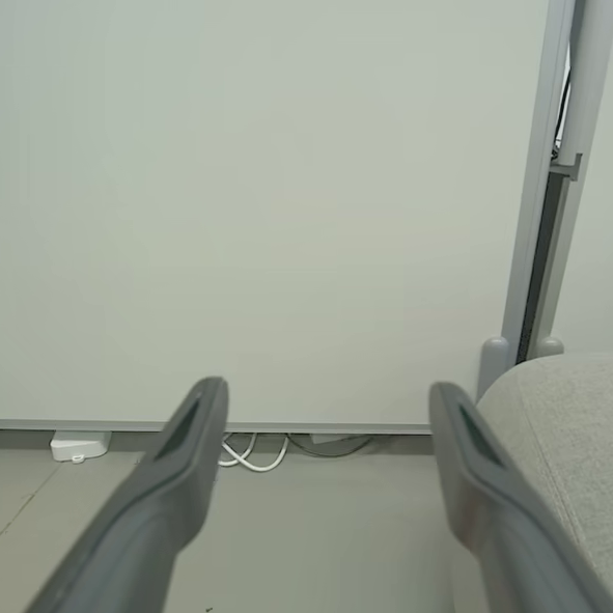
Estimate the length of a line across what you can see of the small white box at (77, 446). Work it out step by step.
Actual size: about 9.5 cm
Edges: (51, 446), (107, 448)
Size in the image = sqrt((107 - 51)^2 + (448 - 446)^2) = 56 px
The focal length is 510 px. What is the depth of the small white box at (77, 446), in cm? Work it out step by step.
Distance = focal length * actual size / size in the image = 510 * 9.5 / 56 = 86.5 cm
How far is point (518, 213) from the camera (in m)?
0.668
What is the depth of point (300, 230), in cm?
69.4
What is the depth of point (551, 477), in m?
0.348
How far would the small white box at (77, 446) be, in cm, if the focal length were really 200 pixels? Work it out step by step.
Distance = focal length * actual size / size in the image = 200 * 9.5 / 56 = 33.9 cm
